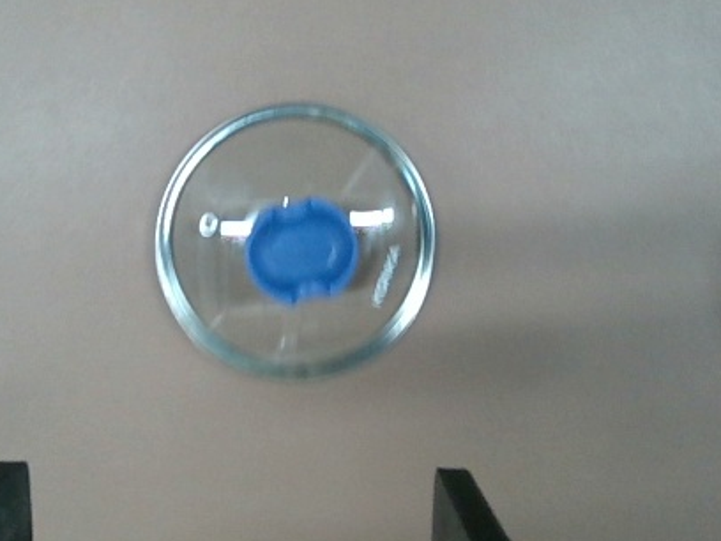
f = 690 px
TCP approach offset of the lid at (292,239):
217mm
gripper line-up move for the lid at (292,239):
right 19mm, up 48mm
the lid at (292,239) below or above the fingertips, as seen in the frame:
above
